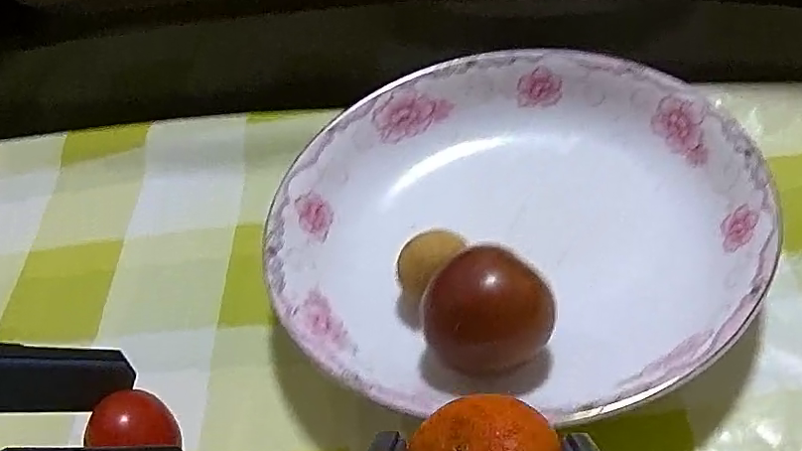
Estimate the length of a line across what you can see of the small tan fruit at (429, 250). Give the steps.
True size: about 2.5 cm
Opposite edges: (400, 285), (448, 230)
Apparent size = sqrt((448 - 400)^2 + (285 - 230)^2) = 73 px
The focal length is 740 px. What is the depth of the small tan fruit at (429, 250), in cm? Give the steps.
Depth = focal length * true size / apparent size = 740 * 2.5 / 73 = 25.3 cm
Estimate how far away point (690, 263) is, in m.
0.255
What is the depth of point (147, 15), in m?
0.339
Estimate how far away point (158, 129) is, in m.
0.339
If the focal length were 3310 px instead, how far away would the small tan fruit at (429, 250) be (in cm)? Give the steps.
Depth = focal length * true size / apparent size = 3310 * 2.5 / 73 = 113.4 cm
